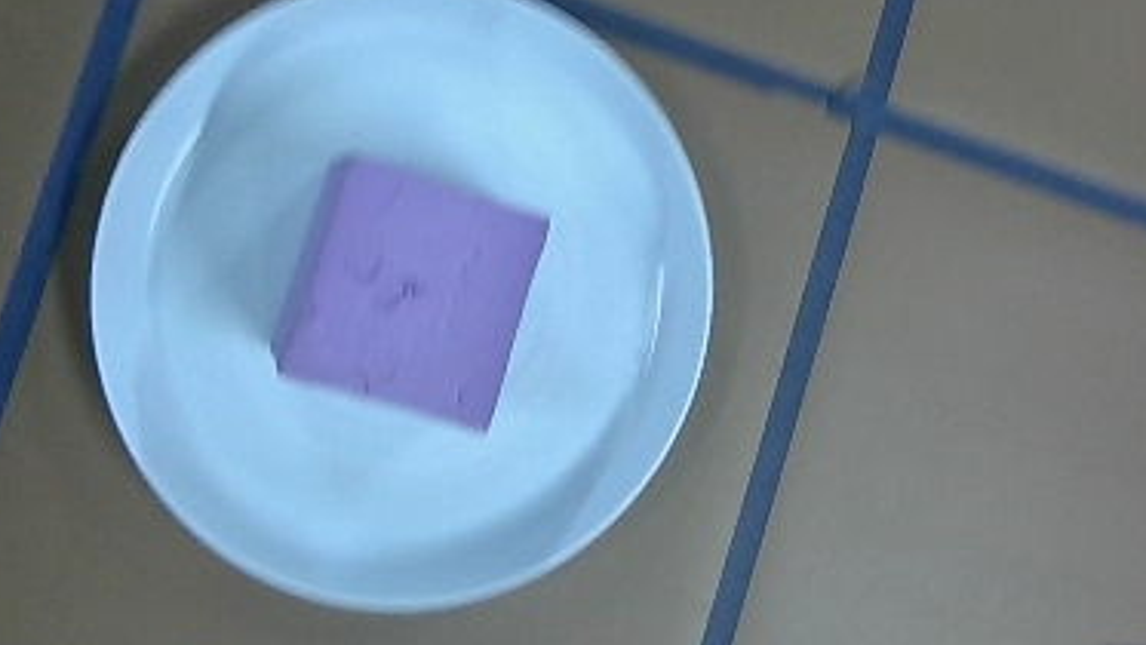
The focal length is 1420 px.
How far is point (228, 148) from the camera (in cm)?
42.6
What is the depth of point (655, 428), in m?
0.452
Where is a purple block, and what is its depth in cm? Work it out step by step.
Position in the image: (413, 296)
Edges: (376, 398), (443, 181)
Size in pixels = √((443 − 376)² + (398 − 181)²) = 227 px
Actual size ≈ 6.0 cm
Depth = focal length × actual size / size in pixels = 1420 × 6.0 / 227 = 37.5 cm
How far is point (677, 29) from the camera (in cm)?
46.2
